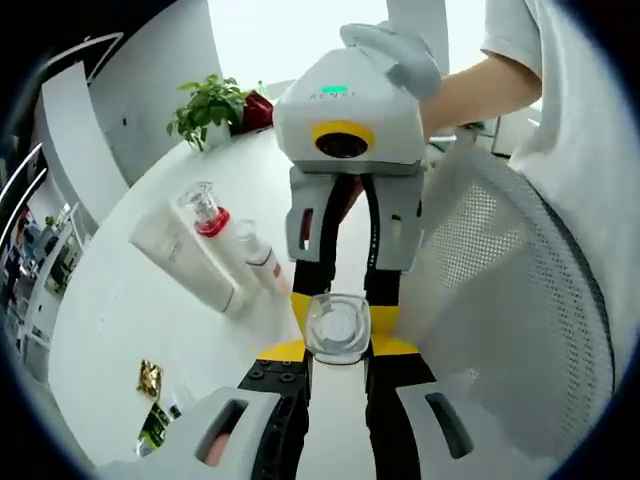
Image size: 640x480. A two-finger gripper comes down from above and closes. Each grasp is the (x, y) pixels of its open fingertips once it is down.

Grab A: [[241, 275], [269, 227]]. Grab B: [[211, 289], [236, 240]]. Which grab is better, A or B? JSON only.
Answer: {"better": "A", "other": "slips"}

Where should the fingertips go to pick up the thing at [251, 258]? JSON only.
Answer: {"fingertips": [[242, 272], [264, 229]]}

